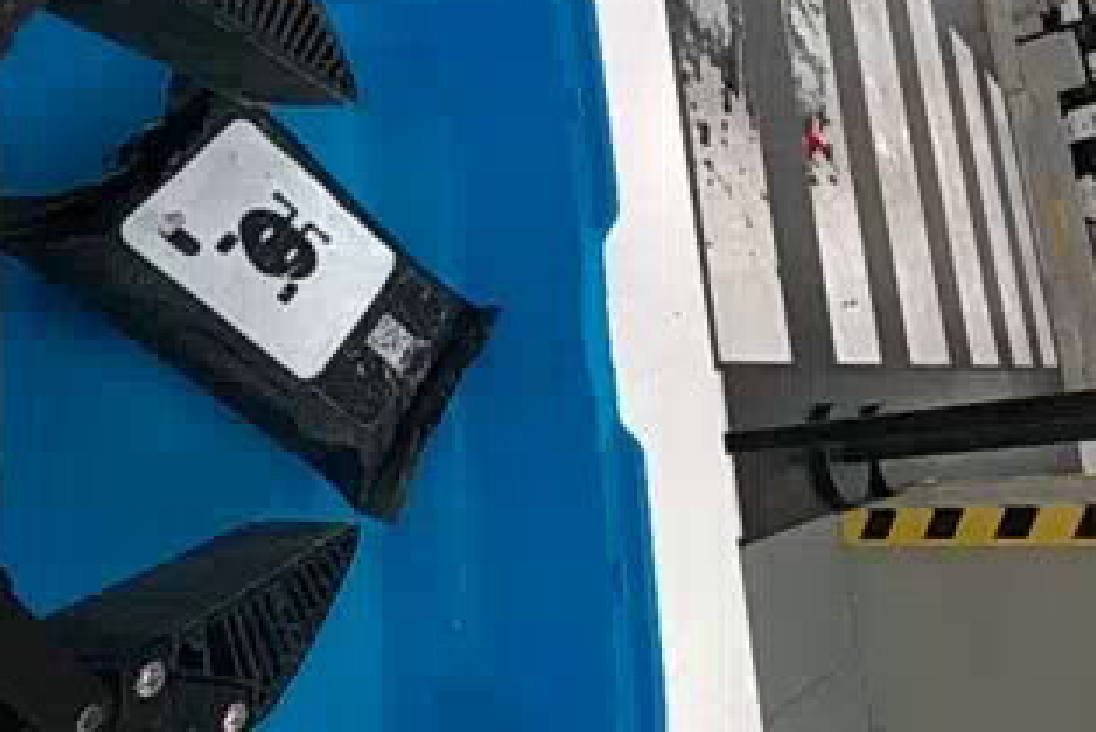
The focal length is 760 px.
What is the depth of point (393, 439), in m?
0.253
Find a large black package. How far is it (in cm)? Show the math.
Pixel: (225, 250)
Edge pixels: (116, 167), (444, 407)
Size in the image = √((444 - 116)² + (407 - 167)²) = 406 px
True size ≈ 12.0 cm
Distance from the camera = focal length × true size / size in the image = 760 × 12.0 / 406 = 22.5 cm
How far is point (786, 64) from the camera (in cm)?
261.6
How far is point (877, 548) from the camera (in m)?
2.249
